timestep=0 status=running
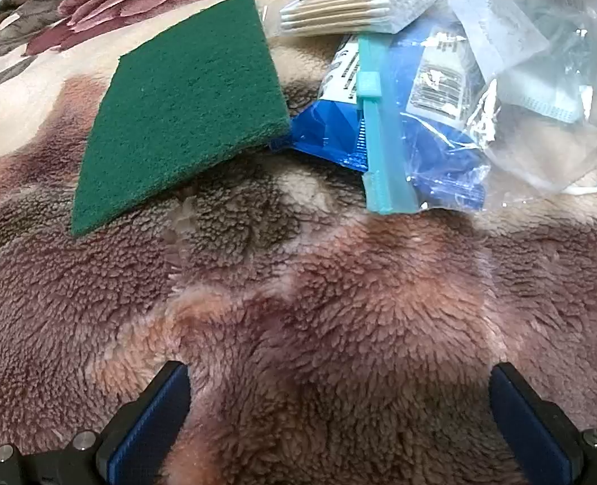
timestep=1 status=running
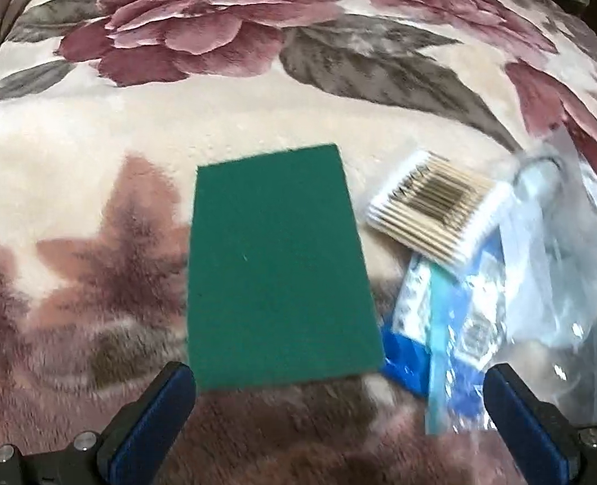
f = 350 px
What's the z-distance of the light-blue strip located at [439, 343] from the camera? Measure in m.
0.164
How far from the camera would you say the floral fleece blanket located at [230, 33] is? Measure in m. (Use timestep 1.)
0.416
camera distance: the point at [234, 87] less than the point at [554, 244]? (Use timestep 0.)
No
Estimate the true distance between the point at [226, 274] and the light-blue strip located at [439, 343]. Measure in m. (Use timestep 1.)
0.122
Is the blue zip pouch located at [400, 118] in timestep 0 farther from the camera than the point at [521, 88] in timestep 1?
No
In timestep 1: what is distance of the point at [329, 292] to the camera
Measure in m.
0.181
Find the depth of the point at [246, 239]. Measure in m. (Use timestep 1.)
0.201
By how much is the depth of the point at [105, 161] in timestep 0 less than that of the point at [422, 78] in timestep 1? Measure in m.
0.200
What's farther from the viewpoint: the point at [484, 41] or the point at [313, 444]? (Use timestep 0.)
point at [484, 41]
